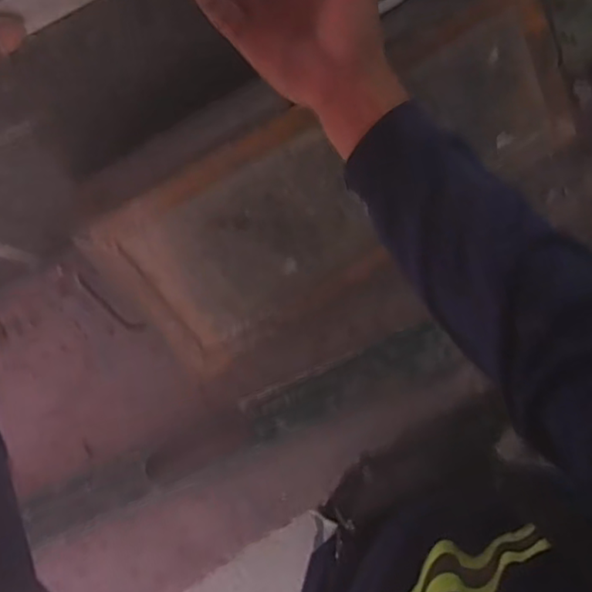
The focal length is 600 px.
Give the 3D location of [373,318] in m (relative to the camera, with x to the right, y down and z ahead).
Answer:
(0.095, 0.024, 0.718)

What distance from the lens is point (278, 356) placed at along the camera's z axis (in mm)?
743

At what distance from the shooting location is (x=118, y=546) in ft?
2.432

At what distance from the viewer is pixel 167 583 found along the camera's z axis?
725 mm

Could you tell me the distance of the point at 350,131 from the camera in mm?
415

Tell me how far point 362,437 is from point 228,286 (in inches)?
9.24

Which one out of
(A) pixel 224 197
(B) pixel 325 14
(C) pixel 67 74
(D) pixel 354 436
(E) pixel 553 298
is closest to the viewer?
(E) pixel 553 298

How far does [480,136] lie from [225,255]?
0.294 meters

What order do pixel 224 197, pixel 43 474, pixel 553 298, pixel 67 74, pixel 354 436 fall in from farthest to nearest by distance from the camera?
pixel 43 474 > pixel 354 436 > pixel 224 197 > pixel 67 74 > pixel 553 298

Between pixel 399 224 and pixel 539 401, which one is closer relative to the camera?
pixel 539 401

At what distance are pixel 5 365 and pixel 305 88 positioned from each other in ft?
1.852

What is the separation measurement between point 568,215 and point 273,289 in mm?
386

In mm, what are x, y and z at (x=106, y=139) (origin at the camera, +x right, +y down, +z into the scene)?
(-186, -159, 613)

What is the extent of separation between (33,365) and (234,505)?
0.297 m

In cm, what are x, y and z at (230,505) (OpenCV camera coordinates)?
(-6.8, 23.1, 72.7)

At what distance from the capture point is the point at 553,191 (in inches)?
28.11

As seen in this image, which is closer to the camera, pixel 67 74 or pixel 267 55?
pixel 267 55

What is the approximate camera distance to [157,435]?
2.446ft

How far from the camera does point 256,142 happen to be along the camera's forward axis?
54.7 centimetres

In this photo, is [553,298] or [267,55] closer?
[553,298]

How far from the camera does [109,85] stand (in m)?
0.541

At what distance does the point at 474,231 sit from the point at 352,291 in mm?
350

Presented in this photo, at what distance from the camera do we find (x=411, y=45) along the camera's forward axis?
53.8 centimetres
